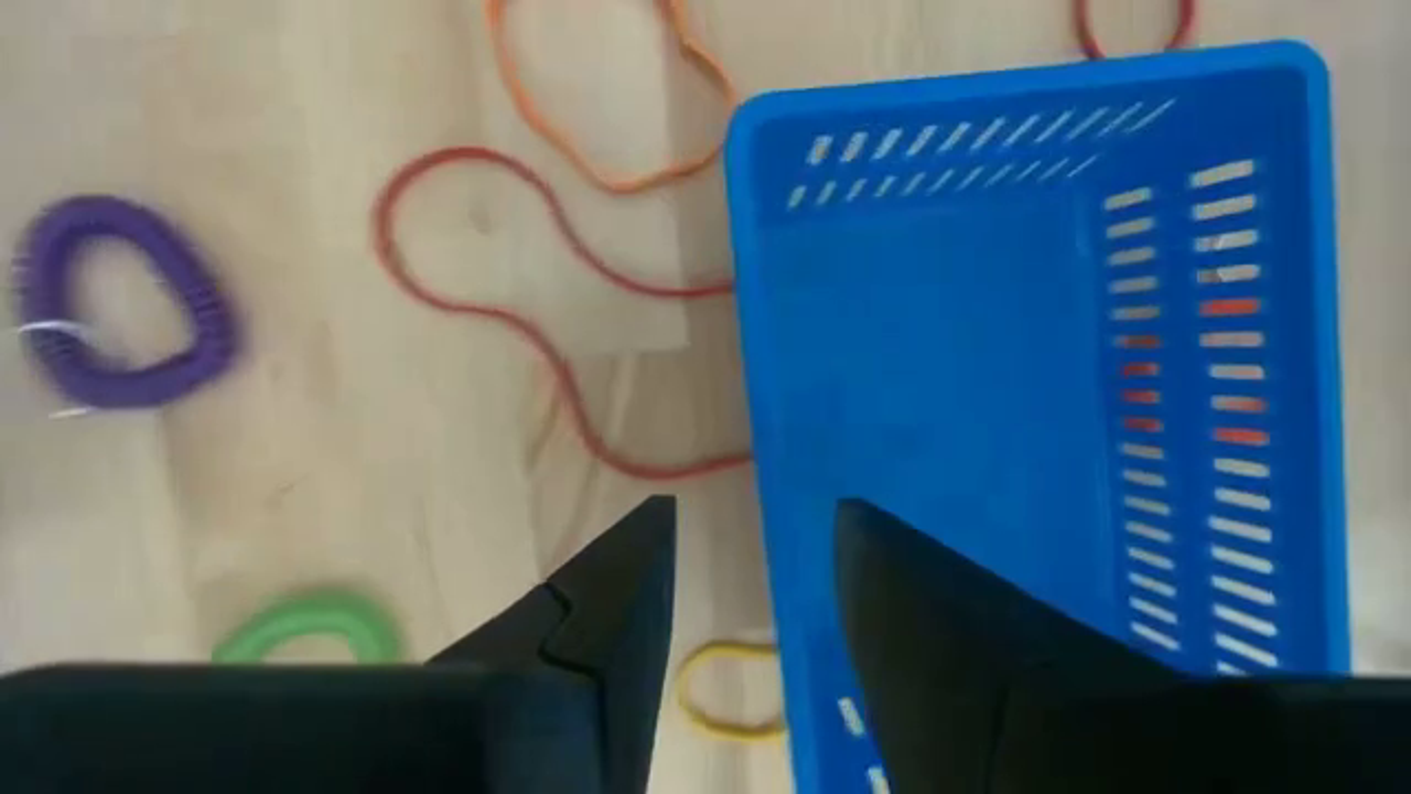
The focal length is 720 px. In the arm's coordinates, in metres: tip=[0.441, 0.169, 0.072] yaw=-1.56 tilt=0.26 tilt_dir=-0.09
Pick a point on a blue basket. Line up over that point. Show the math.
Blue basket: pixel (1037, 252)
Going straight down, the gripper lands at: (755, 491)
Error right in the picture ~ 0.081 m
Error up in the picture ~ 0.049 m
Picture right, in the arm's axes = (cos(yaw), sin(yaw)) = (cos(-1.56), sin(-1.56)) = (0.011, -1.000)
Picture up, in the arm's axes = (-sin(yaw), cos(yaw)) = (1.000, 0.011)
Move = error right * picture right + error up * picture up = 0.081 * (0.011, -1.000) + 0.049 * (1.000, 0.011) = (0.050, -0.080) m
Target = tip + move = (0.441, 0.169) + (0.050, -0.080) = (0.491, 0.089) m
Length of the move = sqrt(0.050**2 + (-0.080)**2) = 0.094 m
Lined up before the move (within 0.02 m)? 0.094 >= 0.02, so no
